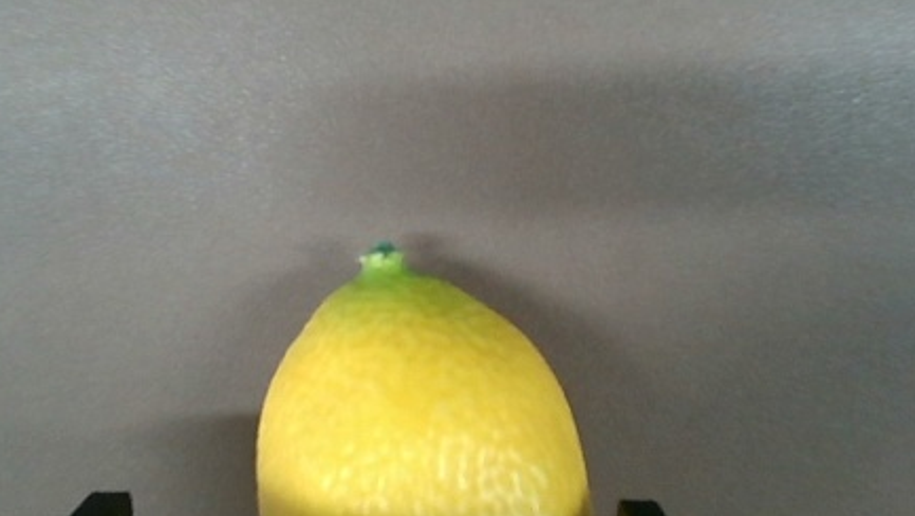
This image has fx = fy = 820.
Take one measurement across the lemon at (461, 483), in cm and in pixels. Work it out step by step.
Real span ≈ 5.8 cm
Opposite edges: (258, 495), (587, 477)
Span in pixels = sqrt((587 - 258)^2 + (495 - 477)^2) = 329 px
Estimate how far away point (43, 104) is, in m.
0.18
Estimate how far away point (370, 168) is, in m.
0.18
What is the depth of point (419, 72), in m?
0.18
